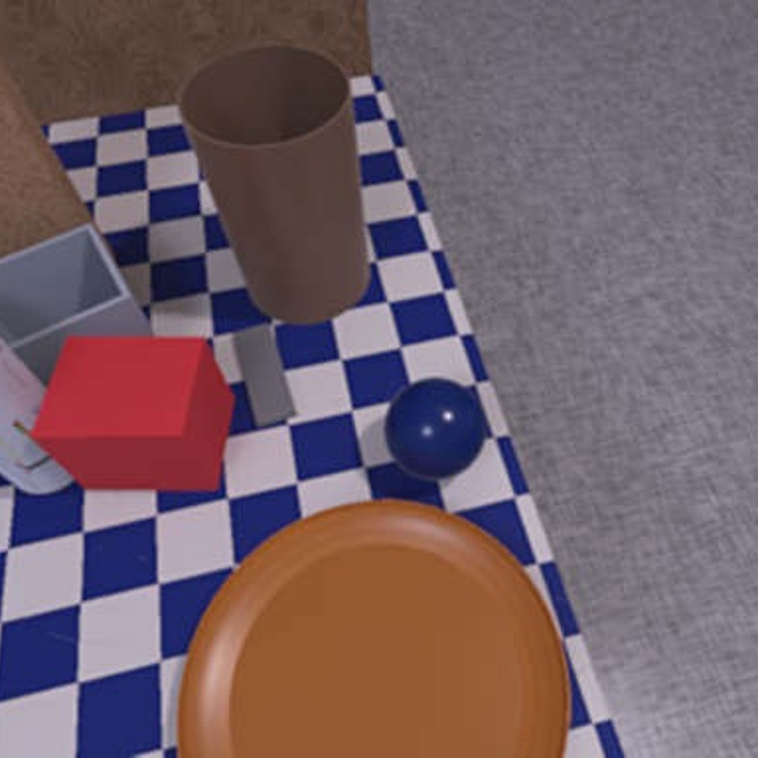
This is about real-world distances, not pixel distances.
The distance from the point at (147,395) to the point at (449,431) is 0.181 m.
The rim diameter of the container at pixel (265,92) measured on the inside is 0.102 m.
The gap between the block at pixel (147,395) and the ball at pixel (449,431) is 0.112 m.
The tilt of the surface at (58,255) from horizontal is 90 degrees.
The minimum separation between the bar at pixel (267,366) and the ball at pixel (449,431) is 0.073 m.
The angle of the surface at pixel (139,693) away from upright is 90 degrees.
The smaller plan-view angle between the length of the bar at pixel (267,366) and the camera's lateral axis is 72 degrees.
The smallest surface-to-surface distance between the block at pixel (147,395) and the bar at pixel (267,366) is 0.011 m.
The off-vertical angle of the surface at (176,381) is 90 degrees.
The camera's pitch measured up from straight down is 34 degrees.
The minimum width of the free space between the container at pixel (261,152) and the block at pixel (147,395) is 0.073 m.
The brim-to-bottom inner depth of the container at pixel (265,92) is 0.163 m.
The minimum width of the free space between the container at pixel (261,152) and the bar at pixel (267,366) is 0.008 m.
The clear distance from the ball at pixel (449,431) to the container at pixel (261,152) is 0.108 m.
